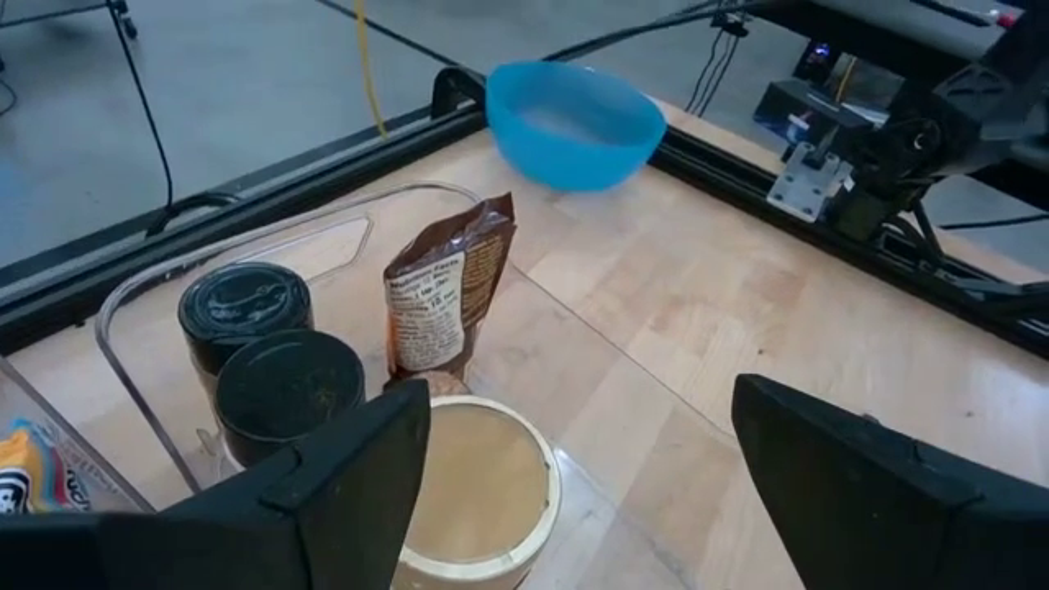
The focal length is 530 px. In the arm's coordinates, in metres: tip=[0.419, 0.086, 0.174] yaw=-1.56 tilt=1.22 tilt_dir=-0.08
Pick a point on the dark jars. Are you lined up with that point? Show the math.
Dark jars: pixel (271, 348)
Where the gripper would land if lowered straight down: (515, 526)
Offset right in the image ≈ -0.081 m
Offset up in the image ≈ 0.048 m
Image right, in the arm's axes = (cos(yaw), sin(yaw)) = (cos(-1.56), sin(-1.56)) = (0.011, -1.000)
Image up, in the arm's axes = (-sin(yaw), cos(yaw)) = (1.000, 0.011)
Move = offset right × image right + offset up × image up = -0.081 × (0.011, -1.000) + 0.048 × (1.000, 0.011) = (0.047, 0.082) m
New position = tip + move = (0.419, 0.086) + (0.047, 0.082) = (0.466, 0.168) m
Length of the move = √(0.047² + 0.082²) = 0.095 m
Lined up (within 0.02 m)? 0.095 ≥ 0.02, so no
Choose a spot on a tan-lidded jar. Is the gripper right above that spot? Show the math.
Tan-lidded jar: pixel (477, 485)
Where the gripper would land if lowered straight down: (515, 526)
Offset right in the image ≈ -0.011 m
Offset up in the image ≈ 0.010 m
Image right, in the arm's axes = (cos(yaw), sin(yaw)) = (cos(-1.56), sin(-1.56)) = (0.011, -1.000)
Image up, in the arm's axes = (-sin(yaw), cos(yaw)) = (1.000, 0.011)
Move = offset right × image right + offset up × image up = -0.011 × (0.011, -1.000) + 0.010 × (1.000, 0.011) = (0.010, 0.011) m
New position = tip + move = (0.419, 0.086) + (0.010, 0.011) = (0.429, 0.097) m
Length of the move = √(0.010² + 0.011²) = 0.015 m
Lined up (within 0.02 m)? 0.015 < 0.02, so yes
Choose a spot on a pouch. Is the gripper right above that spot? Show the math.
Pouch: pixel (446, 295)
Where the gripper would land if lowered straight down: (515, 526)
Offset right in the image ≈ -0.030 m
Offset up in the image ≈ 0.113 m
Image right, in the arm's axes = (cos(yaw), sin(yaw)) = (cos(-1.56), sin(-1.56)) = (0.011, -1.000)
Image up, in the arm's axes = (-sin(yaw), cos(yaw)) = (1.000, 0.011)
Move = offset right × image right + offset up × image up = -0.030 × (0.011, -1.000) + 0.113 × (1.000, 0.011) = (0.113, 0.031) m
New position = tip + move = (0.419, 0.086) + (0.113, 0.031) = (0.532, 0.117) m
Length of the move = √(0.113² + 0.031²) = 0.117 m
Lined up (within 0.02 m)? 0.117 ≥ 0.02, so no
